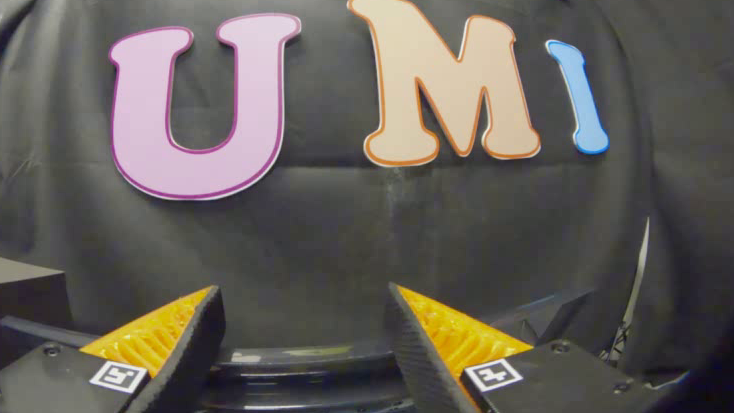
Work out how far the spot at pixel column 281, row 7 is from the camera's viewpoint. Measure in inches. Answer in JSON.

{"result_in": 16}

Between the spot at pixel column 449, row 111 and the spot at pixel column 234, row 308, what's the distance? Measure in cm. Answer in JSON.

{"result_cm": 43}

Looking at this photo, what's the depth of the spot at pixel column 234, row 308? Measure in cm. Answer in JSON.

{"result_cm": 38}

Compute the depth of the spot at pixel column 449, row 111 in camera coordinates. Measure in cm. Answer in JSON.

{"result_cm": 45}

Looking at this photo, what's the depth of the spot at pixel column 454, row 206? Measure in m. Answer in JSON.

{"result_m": 0.46}

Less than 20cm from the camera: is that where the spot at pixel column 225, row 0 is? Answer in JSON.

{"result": false}

